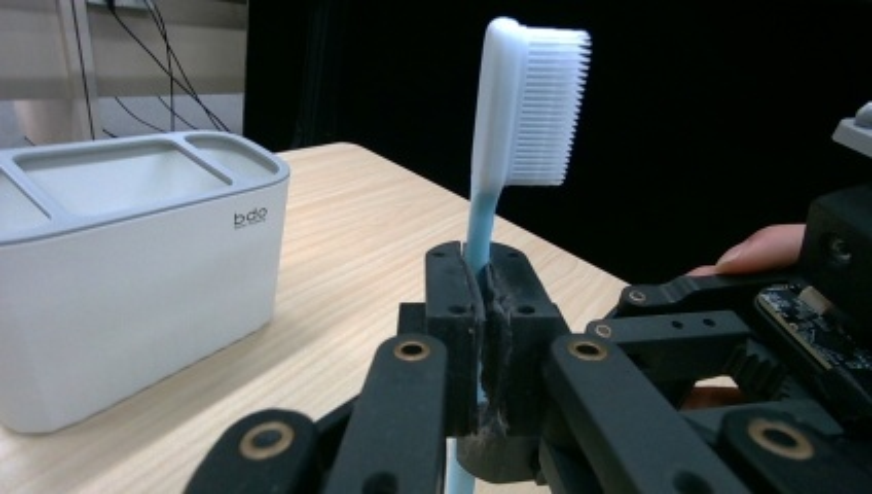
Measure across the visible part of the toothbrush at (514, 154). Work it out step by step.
True span ≈ 1.8 cm
Edge pixels: (475, 148), (566, 163)
Apparent span = √((566 - 475)² + (163 - 148)²) = 92 px
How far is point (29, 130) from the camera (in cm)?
154.5
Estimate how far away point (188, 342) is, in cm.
24.7
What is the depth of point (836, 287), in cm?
11.6
